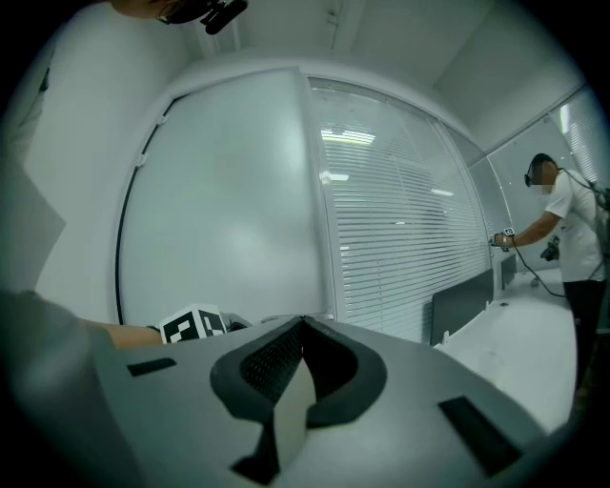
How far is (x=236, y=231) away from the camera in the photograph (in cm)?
44.1

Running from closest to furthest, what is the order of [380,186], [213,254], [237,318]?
[237,318] → [213,254] → [380,186]

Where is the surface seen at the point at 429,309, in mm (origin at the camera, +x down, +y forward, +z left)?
(274, 471, -534)

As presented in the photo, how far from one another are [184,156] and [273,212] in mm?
500

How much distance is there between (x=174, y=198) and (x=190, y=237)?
0.616 feet

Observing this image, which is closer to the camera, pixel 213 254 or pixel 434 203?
pixel 213 254

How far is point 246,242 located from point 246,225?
0.057 m

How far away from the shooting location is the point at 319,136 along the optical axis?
1.670ft

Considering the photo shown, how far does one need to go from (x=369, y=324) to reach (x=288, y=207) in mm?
489

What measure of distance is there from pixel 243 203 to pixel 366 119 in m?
0.766

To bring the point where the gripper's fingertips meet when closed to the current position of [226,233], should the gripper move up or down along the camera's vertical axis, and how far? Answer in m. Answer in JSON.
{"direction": "up", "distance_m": 0.090}

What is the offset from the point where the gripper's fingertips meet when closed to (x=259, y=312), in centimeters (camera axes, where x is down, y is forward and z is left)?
(15.4, 30.6, 13.2)

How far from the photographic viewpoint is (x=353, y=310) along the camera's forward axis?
1.430ft

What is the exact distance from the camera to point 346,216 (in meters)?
0.480

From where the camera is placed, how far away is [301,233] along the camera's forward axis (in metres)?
0.464

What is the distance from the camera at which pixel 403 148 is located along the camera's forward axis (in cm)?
58.8

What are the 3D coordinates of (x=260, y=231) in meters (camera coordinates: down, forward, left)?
(-0.046, 0.450, 0.141)

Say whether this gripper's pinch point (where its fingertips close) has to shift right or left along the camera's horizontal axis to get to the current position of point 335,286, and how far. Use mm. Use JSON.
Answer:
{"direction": "right", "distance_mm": 98}

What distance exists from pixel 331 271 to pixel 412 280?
0.354m

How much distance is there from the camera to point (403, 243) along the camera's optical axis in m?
0.499

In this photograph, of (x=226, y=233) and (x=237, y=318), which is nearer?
(x=237, y=318)

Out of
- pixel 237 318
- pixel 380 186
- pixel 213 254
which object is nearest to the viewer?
pixel 237 318

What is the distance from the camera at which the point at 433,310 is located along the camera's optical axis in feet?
1.414

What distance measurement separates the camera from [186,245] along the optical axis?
413 mm

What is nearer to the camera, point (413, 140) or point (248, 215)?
point (248, 215)

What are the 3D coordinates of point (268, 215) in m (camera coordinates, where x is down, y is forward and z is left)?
(-0.097, 0.460, 0.119)

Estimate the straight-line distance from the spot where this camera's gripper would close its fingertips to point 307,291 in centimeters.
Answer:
34.4
